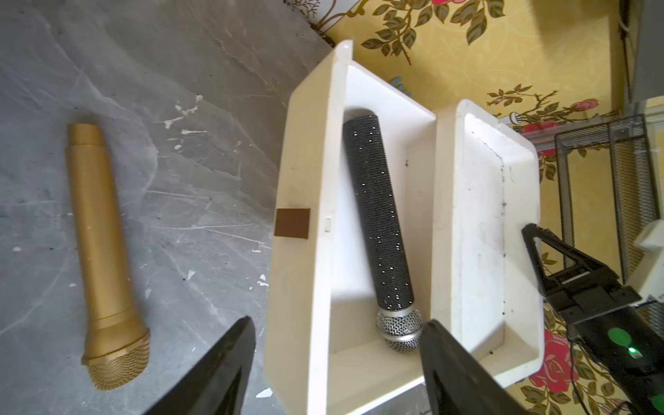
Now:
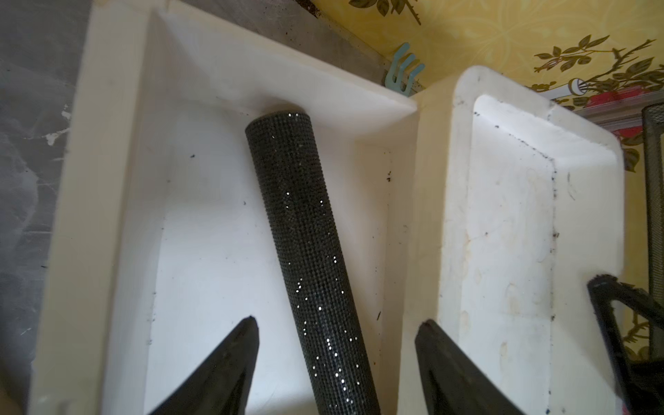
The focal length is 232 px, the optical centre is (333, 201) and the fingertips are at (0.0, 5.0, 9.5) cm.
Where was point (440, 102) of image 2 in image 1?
[448, 115]
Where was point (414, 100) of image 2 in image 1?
[434, 113]
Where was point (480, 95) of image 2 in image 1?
[467, 113]
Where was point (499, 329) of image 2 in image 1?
[476, 248]
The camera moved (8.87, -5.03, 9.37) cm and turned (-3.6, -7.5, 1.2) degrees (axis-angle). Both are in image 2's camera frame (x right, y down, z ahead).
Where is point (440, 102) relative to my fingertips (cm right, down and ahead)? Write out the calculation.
In image 1: (448, 115)
Lens distortion: small
Without the rotation = (448, 115) rotated by (3.6, 7.5, -1.2) degrees = (490, 87)
Disparity in x = 490 - 440 = 50 px
Pixels from centre = 490 - 333 = 157 px
Depth = (focal length * move right - pixels from centre * move ahead) / disparity = (232 * 8.87 - 157 * 9.37) / 50 = (2057.84 - 1471.09) / 50 = 586.75 / 50 = 11.7 cm
Right of the camera ≈ 5.4 cm
Down from the camera ≈ -4.7 cm
From the fingertips = (right, down, depth) - fingertips = (5.4, -4.7, 11.7) - (0.0, 5.0, 9.5) = (5.4, -9.7, 2.2) cm
Between the fingers? no
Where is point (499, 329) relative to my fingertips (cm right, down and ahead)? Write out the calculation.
In image 1: (476, 248)
Lens distortion: small
Without the rotation = (476, 248) rotated by (3.6, 7.5, -1.2) degrees = (521, 233)
Disparity in y = 233 - 329 = -96 px
Pixels from centre = 233 - 201 = 32 px
Depth = (focal length * move down - pixels from centre * move ahead) / disparity = (232 * (-5.03) - 32 * 9.37) / (-96) = (-1166.96 - 299.84) / (-96) = -1466.8 / (-96) = 15.3 cm
Right of the camera ≈ 11.0 cm
Down from the camera ≈ 7.9 cm
From the fingertips = (right, down, depth) - fingertips = (11.0, 7.9, 15.3) - (0.0, 5.0, 9.5) = (11.0, 2.9, 5.8) cm
Between the fingers? no
